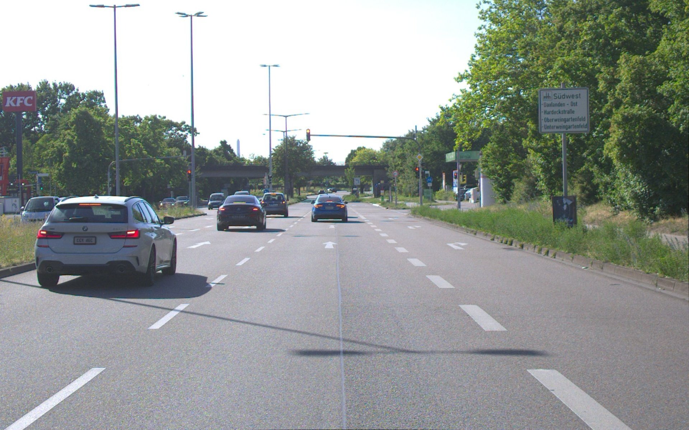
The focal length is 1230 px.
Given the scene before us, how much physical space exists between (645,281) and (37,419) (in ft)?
48.5

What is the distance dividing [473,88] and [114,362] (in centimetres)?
6685

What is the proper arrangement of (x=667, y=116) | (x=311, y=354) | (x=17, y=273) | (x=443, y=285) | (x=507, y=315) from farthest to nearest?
(x=667, y=116)
(x=17, y=273)
(x=443, y=285)
(x=507, y=315)
(x=311, y=354)

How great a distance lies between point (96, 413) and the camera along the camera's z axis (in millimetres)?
8236

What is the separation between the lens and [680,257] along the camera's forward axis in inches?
767

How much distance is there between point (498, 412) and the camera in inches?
333

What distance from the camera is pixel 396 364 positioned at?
10932 millimetres

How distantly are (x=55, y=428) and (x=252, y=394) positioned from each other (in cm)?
178

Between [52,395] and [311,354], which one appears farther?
[311,354]

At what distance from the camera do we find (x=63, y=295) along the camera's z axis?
17.6 m

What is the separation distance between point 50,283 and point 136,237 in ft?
5.87

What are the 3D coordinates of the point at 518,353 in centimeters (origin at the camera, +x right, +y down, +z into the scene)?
(166, 134, 1162)

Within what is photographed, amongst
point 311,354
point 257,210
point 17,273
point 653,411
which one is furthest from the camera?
point 257,210

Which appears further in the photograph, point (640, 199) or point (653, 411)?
point (640, 199)

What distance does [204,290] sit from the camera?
18.5 meters

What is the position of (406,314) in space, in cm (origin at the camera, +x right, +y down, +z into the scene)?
(80, 128, 1519)

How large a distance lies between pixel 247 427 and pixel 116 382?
2.16 m

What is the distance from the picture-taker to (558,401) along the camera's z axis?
29.1 ft

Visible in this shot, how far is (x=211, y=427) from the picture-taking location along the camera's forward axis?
7.87 meters

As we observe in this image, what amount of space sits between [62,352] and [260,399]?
3.19 metres

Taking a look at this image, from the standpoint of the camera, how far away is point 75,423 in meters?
7.91

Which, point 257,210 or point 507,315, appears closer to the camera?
point 507,315

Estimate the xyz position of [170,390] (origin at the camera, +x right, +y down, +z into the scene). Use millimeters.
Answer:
(-1294, 1352, 9288)
